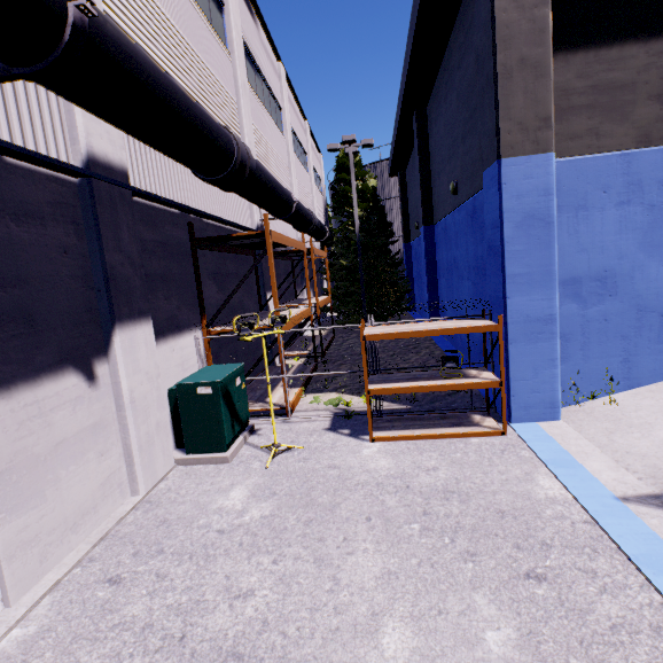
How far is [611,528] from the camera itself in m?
4.32

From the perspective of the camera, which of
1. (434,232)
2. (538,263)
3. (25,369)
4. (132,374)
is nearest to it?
(25,369)

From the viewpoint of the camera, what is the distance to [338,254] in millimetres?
24279

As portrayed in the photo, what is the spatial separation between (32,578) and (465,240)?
11.7 m

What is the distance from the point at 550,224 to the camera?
6598 mm

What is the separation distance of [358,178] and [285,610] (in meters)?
24.0

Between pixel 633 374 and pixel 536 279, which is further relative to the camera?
pixel 633 374

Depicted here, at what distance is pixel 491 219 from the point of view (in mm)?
7170

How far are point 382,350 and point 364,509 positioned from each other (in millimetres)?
10303

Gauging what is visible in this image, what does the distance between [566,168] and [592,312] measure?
2.87 meters

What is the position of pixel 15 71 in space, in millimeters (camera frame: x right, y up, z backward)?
(-3023, 2492, -3480)

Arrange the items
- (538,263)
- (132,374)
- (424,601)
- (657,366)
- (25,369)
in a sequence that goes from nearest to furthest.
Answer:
1. (424,601)
2. (25,369)
3. (132,374)
4. (538,263)
5. (657,366)

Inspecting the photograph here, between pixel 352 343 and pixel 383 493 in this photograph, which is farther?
pixel 352 343

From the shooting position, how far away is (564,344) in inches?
291

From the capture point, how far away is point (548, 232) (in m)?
6.62

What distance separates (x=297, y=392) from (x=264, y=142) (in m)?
11.6

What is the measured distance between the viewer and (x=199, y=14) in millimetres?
9951

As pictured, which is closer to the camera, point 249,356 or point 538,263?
point 538,263

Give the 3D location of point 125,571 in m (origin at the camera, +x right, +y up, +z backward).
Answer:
(-2.47, -2.88, -4.55)

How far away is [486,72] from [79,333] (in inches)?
323

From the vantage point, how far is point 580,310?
7.25 metres

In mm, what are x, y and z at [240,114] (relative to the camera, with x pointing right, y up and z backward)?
(-3157, 7566, -12551)

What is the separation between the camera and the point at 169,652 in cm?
351
